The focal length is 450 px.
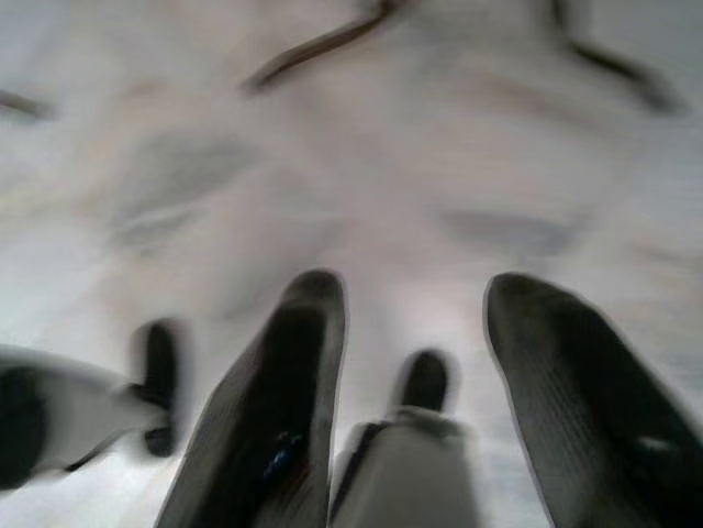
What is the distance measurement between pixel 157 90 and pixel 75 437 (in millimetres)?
605

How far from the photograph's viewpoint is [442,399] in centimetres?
57.2

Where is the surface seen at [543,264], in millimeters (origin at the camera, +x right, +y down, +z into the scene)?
(276, 4, 635)

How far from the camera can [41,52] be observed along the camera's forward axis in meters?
0.775

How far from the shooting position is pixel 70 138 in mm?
745

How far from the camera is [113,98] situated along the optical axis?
0.749 meters

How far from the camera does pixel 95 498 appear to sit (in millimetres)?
600

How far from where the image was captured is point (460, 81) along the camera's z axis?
2.325ft

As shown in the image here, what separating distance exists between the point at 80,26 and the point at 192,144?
1.030ft

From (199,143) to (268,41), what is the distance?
0.207 metres

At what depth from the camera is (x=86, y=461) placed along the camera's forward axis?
332mm

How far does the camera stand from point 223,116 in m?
0.724

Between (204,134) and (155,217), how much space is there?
15.5 cm

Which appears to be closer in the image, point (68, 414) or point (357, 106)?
point (68, 414)

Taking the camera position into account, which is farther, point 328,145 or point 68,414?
point 328,145

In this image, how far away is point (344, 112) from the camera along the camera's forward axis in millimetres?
708

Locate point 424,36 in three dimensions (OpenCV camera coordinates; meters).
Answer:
(0.121, -0.366, 0.721)

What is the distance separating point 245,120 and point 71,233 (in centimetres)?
33.4

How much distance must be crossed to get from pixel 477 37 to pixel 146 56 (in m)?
0.555

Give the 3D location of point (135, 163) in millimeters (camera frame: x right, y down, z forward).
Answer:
(-352, -160, 726)

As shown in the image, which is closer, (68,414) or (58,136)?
(68,414)

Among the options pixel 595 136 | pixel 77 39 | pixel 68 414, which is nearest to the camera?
pixel 68 414

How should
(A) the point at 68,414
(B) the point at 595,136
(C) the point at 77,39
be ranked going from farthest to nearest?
(C) the point at 77,39 → (B) the point at 595,136 → (A) the point at 68,414
